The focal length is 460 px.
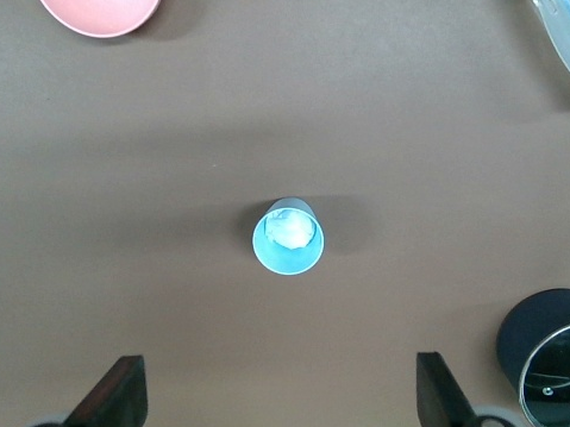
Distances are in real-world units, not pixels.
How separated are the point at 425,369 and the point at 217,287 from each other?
499mm

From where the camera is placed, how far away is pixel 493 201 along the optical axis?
0.556 metres

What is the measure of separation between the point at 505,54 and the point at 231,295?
0.449 meters

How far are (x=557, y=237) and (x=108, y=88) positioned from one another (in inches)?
22.88

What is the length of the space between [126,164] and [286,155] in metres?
0.195

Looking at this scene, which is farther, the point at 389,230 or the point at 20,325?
the point at 20,325

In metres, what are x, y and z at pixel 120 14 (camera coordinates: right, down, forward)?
(-0.180, -0.218, 0.504)

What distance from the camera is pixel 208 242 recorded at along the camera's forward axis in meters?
0.597

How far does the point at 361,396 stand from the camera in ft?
2.145

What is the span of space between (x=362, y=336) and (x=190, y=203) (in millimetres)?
287

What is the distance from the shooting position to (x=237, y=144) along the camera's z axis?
556mm

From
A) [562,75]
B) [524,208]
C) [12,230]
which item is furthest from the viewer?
[12,230]

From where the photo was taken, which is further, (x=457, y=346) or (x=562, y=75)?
(x=457, y=346)

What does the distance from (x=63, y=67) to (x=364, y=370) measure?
54.3 centimetres

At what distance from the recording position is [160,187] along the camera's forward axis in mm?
578

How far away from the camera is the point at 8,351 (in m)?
0.664

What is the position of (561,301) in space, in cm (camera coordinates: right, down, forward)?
(34.5, 11.0, 55.7)

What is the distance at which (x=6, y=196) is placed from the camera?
59.4 cm

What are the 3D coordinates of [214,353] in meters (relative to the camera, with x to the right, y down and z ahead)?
(-0.095, 0.192, 0.646)

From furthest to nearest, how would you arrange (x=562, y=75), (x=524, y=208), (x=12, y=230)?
1. (x=12, y=230)
2. (x=524, y=208)
3. (x=562, y=75)

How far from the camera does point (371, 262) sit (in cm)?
59.1

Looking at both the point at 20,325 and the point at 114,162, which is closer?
the point at 114,162

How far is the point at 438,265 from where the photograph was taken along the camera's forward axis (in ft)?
1.926
